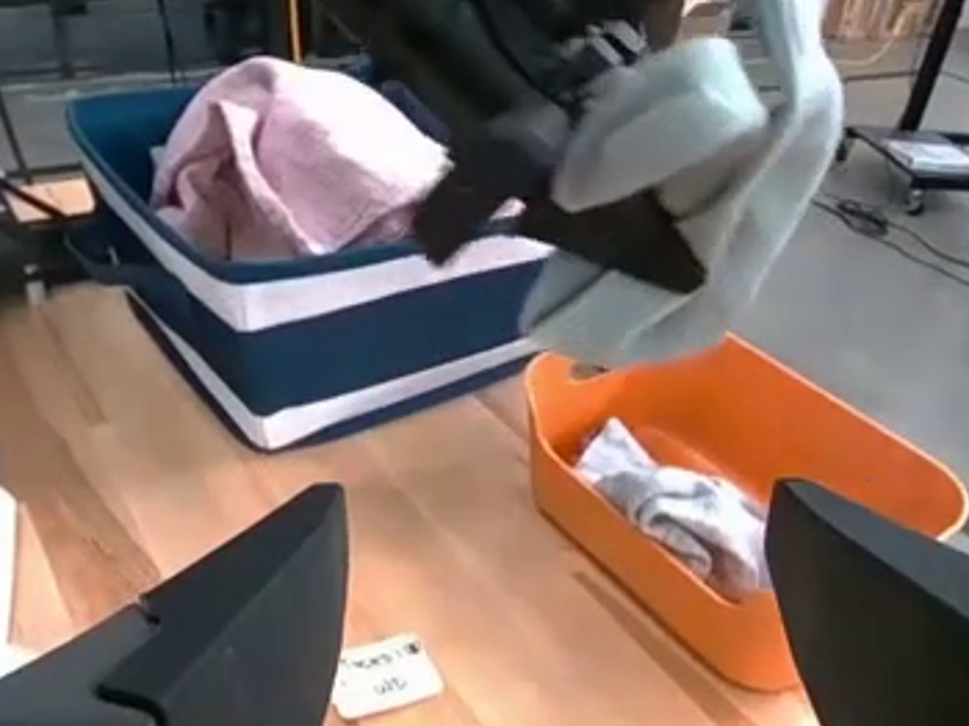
Question: Someone sees this photo reflected in a mirror. Which half, left or right, should they look at to find the grey cloth at x=679, y=514?
Answer: left

Question: Turning the picture 90 degrees clockwise into portrait, which half would hold the grey cloth at x=679, y=514, the top or bottom?
Answer: bottom

Question: If something struck the sage green knit cloth at x=693, y=139 on its right as seen in the photo, would the sage green knit cloth at x=693, y=139 move toward the edge or the middle of the frame?
Answer: the middle

